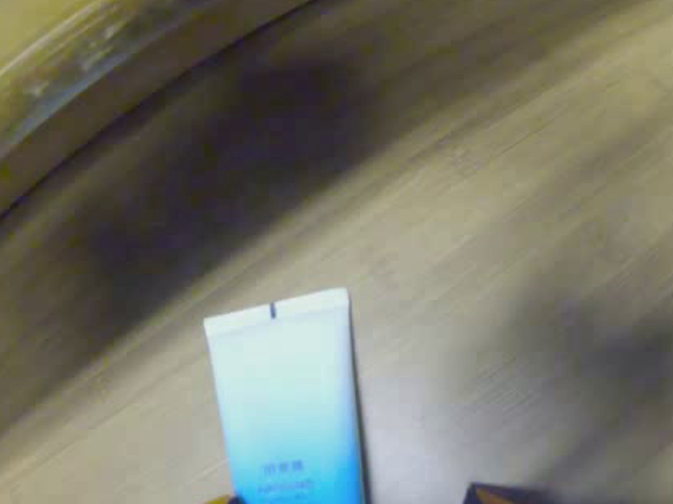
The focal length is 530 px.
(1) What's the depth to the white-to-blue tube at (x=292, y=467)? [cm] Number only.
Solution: 14.1
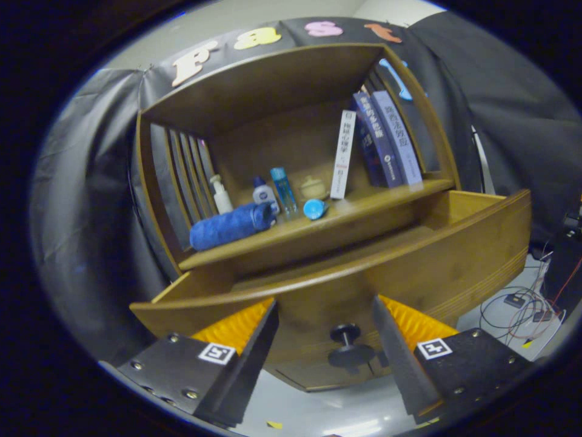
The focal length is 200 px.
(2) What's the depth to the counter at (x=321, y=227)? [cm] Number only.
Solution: 28.7
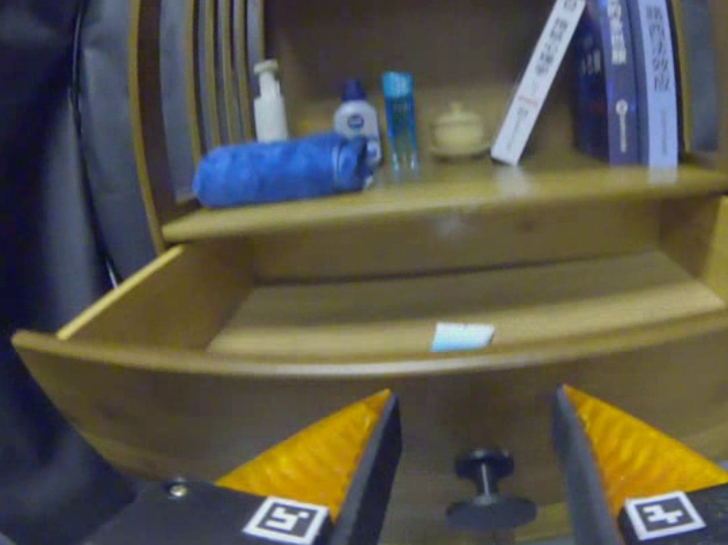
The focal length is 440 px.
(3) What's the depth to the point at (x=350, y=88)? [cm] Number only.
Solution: 56.3
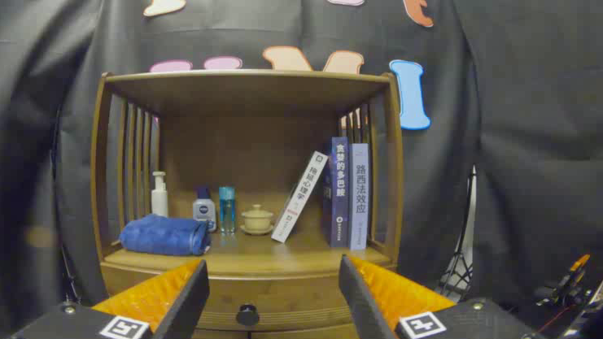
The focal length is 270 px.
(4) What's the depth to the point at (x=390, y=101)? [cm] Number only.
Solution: 49.4
